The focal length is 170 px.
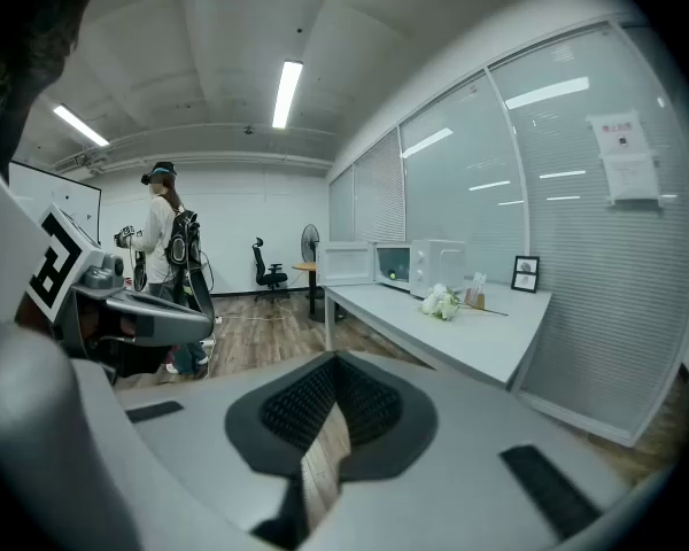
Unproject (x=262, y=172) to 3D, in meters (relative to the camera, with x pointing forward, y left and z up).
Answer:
(2.980, 1.661, 2.089)

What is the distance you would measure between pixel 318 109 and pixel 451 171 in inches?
107.64

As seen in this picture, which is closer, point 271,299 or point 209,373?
point 209,373

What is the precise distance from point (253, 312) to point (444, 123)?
3.185 metres

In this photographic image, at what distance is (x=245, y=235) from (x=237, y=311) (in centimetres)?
151.8

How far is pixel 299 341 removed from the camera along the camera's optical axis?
1.691 meters

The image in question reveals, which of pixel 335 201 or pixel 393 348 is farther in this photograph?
pixel 335 201

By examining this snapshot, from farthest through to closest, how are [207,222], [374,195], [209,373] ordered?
1. [207,222]
2. [374,195]
3. [209,373]

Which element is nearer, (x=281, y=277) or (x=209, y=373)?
(x=209, y=373)

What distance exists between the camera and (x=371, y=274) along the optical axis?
3.479 feet

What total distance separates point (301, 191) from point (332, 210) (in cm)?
79.3

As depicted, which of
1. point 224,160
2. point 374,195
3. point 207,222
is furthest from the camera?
point 207,222

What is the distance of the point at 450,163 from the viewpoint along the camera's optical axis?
3.683 ft

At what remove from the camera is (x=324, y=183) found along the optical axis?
135.92 inches

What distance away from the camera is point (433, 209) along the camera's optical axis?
1360 millimetres

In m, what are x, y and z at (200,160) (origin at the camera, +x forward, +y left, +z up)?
(2.214, 2.644, 2.111)

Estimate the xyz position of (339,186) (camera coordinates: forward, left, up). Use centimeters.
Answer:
(297.6, 8.5, 164.5)

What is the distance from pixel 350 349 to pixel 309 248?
6.876 feet

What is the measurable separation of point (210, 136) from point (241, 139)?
0.652m

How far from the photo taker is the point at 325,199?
3.502 m

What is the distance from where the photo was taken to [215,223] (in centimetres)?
279.0

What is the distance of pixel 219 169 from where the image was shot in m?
2.651

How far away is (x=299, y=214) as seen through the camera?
3.355 metres
